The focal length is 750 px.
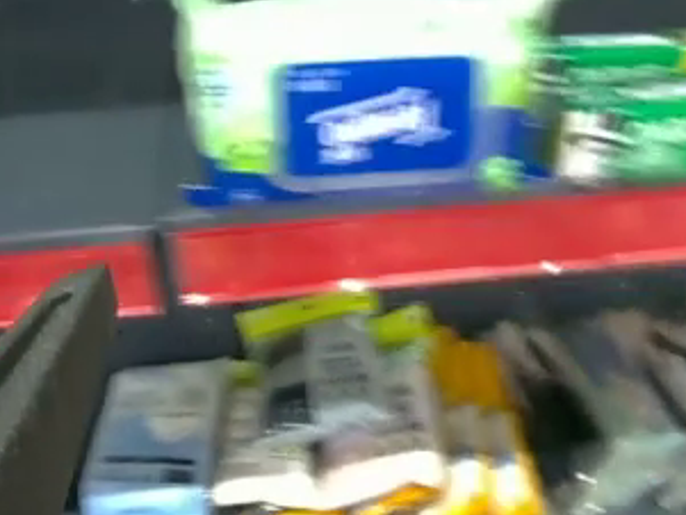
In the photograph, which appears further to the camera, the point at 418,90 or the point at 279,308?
the point at 279,308

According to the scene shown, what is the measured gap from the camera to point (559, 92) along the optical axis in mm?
426

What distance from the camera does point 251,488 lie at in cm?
75.0

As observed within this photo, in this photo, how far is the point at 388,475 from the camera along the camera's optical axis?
0.75 metres

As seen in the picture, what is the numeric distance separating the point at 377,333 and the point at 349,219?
1.384 feet

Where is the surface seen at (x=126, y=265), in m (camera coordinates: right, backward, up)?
(-0.120, -0.412, -0.005)

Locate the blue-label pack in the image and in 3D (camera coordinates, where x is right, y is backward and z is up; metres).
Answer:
[377,99], at (0.017, -0.380, 0.079)

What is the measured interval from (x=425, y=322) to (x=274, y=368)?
0.19m

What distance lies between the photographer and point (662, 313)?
0.99 m

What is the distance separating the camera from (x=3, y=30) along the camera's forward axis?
0.61 meters

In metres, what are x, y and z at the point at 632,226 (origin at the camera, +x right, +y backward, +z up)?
(0.173, -0.447, 0.018)

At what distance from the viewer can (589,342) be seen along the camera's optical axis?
0.97 meters

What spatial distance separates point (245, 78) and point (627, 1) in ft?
1.44

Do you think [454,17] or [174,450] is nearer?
[454,17]

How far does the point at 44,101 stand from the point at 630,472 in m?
0.77

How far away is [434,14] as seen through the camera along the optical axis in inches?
14.55

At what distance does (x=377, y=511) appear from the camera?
0.79 metres
